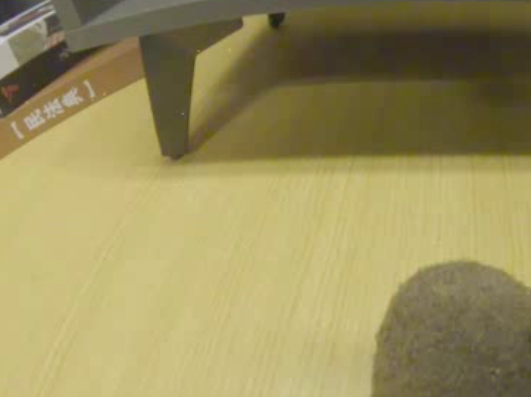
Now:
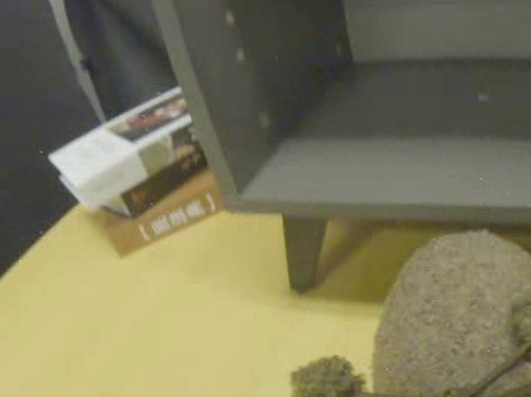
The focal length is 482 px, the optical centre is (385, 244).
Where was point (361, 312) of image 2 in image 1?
[244, 171]
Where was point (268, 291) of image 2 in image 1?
[138, 165]
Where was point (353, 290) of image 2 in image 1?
[235, 148]
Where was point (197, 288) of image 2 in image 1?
[65, 176]
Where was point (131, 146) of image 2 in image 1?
[2, 39]
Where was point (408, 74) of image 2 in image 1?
out of view
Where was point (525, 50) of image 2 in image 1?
out of view
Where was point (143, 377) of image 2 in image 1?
out of view
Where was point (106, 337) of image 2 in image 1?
out of view
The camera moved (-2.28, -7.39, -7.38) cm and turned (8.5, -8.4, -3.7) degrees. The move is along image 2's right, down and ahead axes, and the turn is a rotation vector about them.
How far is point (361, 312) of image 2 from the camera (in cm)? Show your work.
In image 1: (244, 171)
Lens distortion: too large to triangulate
Estimated depth ≈ 37.6 cm
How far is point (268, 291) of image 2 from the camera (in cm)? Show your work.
In image 1: (138, 165)
Lens distortion: too large to triangulate
Estimated depth ≈ 41.2 cm
